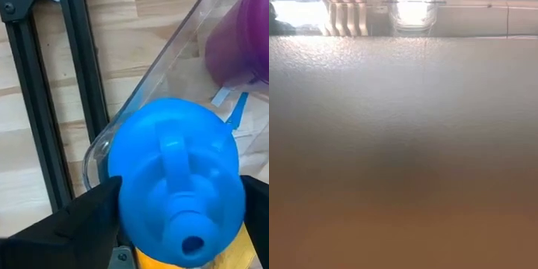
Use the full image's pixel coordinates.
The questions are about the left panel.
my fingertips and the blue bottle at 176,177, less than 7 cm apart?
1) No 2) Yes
2
